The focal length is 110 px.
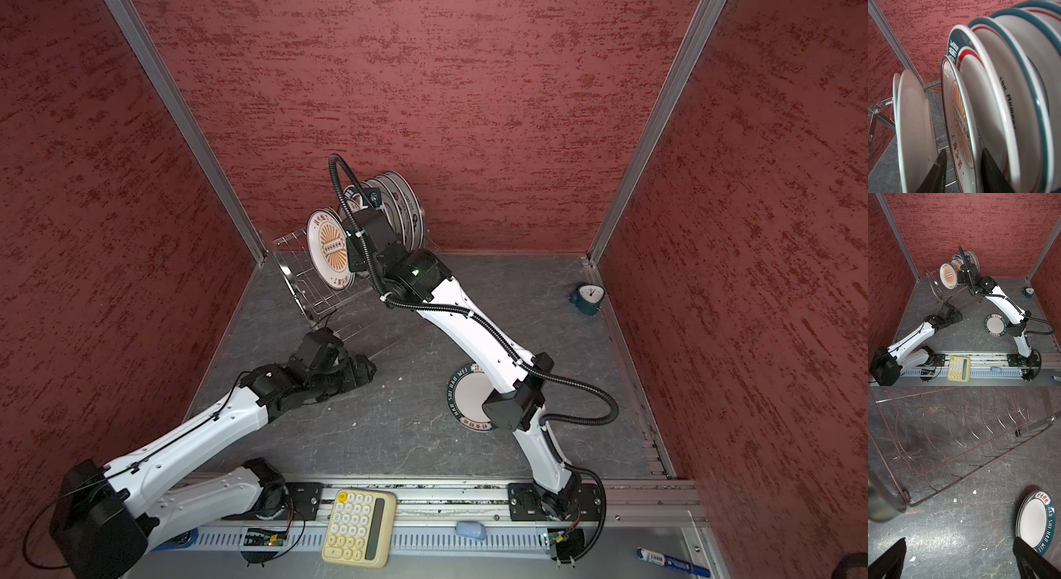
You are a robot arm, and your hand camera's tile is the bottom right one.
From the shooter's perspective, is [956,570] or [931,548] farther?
[956,570]

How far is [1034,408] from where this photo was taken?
1.107ft

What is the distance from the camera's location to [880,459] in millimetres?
155

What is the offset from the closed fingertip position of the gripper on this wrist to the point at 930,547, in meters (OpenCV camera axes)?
(-0.057, 0.059, 0.098)

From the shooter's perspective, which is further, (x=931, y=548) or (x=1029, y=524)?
(x=1029, y=524)

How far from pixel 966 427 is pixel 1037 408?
0.891 ft

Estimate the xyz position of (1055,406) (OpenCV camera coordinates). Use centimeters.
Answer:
(32.0, -25.1, 39.6)

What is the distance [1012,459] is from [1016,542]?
0.240 m

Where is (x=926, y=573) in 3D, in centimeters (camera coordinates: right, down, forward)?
(-6.9, 15.0, 19.0)

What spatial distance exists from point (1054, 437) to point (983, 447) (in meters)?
0.321

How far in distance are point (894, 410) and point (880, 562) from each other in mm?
188

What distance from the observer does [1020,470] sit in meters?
0.309

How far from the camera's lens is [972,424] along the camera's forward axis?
0.760ft

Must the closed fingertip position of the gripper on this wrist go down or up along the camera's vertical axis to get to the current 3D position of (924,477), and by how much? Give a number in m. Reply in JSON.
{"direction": "up", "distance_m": 0.059}

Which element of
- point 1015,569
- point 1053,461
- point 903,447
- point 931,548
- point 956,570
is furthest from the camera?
point 1053,461

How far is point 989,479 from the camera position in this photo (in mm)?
257

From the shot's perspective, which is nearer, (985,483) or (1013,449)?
(985,483)

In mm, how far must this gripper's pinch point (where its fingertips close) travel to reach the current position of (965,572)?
184

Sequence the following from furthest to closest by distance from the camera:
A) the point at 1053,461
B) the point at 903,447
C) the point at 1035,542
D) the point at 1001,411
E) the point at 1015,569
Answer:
the point at 1053,461 → the point at 1035,542 → the point at 1015,569 → the point at 1001,411 → the point at 903,447

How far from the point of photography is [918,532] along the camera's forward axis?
7.18 inches

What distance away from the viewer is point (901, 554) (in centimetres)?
8.6

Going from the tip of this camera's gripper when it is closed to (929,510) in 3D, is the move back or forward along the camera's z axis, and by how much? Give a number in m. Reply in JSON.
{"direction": "forward", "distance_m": 0.097}

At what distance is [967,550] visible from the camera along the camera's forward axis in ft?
0.758

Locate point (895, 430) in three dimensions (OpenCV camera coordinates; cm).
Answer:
(-10.7, -7.5, 16.3)

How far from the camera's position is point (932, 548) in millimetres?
195

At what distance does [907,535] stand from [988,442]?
236 millimetres

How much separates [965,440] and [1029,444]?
21.8cm
